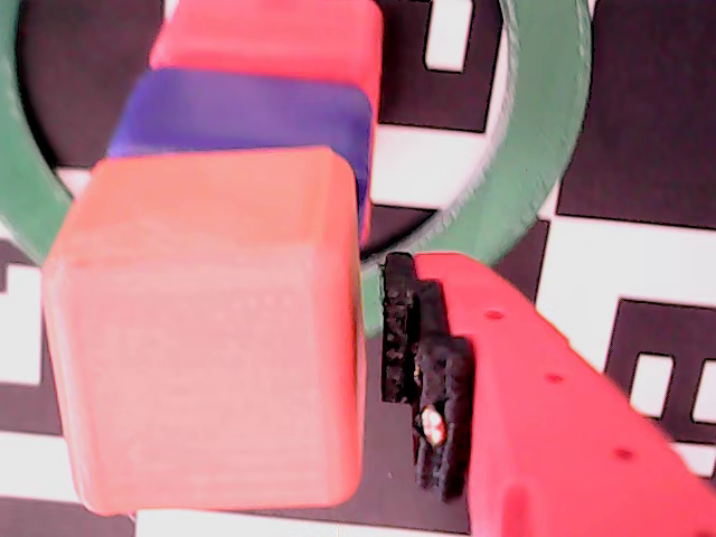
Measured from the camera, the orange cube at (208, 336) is 11 centimeters away.
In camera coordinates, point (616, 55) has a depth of 18 centimeters.
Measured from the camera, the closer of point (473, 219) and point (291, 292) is point (291, 292).
